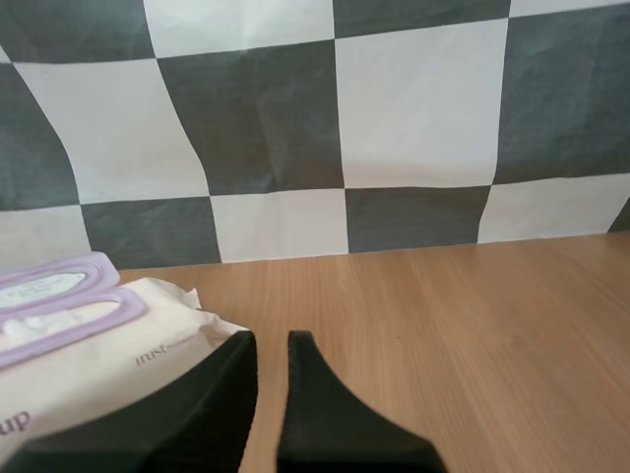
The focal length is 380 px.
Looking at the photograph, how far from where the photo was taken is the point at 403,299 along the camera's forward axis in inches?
15.26

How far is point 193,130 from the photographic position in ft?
1.26

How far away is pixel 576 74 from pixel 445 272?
230 mm

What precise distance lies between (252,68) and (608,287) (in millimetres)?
407

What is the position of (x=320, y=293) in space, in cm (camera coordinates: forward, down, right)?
(40.6, 5.6, 0.3)

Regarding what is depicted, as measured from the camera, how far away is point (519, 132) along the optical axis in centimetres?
38.8

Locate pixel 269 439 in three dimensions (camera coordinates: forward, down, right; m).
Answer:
(0.260, 0.137, -0.033)

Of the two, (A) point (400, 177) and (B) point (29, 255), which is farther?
(B) point (29, 255)

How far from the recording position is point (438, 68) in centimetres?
35.6

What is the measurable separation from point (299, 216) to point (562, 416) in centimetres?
30.8

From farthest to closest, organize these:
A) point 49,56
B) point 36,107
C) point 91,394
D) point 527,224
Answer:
1. point 527,224
2. point 36,107
3. point 49,56
4. point 91,394

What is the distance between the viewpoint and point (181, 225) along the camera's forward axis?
18.04 inches

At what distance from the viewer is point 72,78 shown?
0.36 meters

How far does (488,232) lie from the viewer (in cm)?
46.2

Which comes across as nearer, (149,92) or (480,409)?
(480,409)

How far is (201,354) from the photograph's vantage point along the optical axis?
0.26 metres

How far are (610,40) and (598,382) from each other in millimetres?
303

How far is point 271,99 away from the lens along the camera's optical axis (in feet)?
1.19

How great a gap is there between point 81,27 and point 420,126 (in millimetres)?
325

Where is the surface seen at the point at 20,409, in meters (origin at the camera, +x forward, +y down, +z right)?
(0.205, 0.092, -0.161)

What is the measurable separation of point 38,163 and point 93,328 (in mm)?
285

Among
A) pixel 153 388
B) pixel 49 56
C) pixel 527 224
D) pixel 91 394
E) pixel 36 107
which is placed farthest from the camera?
pixel 527 224
